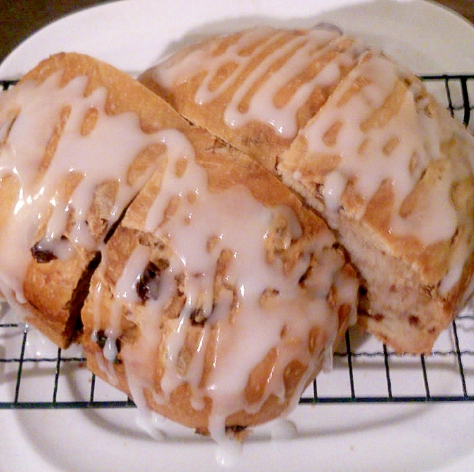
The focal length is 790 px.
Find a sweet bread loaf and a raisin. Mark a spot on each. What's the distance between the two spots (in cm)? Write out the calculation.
Sweet bread loaf: at (215, 292), depth ≈ 30.4 cm
Raisin: at (149, 282), depth ≈ 30.5 cm
Gap across the image ≈ 2.6 cm
Depth gap = 30.5 - 30.4 = 0.1 cm
Total distance = √(gap across the image² + depth gap²) = √(2.6² + 0.1²) = 2.6 cm
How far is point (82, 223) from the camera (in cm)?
31.2
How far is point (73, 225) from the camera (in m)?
0.31
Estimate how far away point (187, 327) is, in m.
0.30
